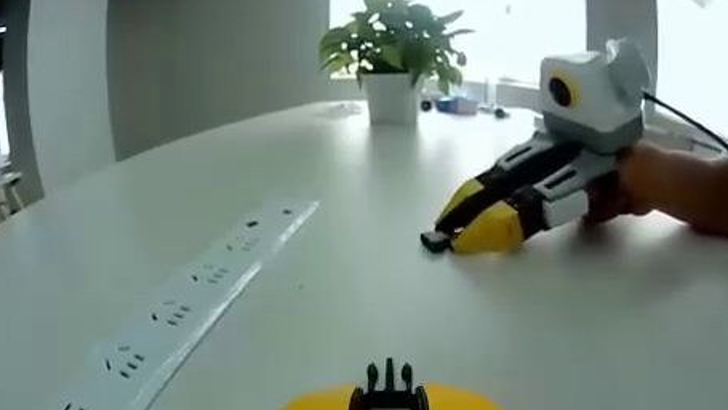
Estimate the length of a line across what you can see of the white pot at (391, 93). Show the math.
True size ~ 12.0 cm
Edges: (368, 99), (418, 99)
Size in the image = 418 - 368 = 50 px
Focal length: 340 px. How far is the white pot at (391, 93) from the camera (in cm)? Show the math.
Distance = focal length * true size / size in the image = 340 * 12.0 / 50 = 81.6 cm
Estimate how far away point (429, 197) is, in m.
0.335
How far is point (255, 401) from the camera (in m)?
0.121
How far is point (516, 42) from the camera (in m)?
1.829
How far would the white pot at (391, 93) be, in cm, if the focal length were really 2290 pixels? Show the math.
Distance = focal length * true size / size in the image = 2290 * 12.0 / 50 = 549.6 cm
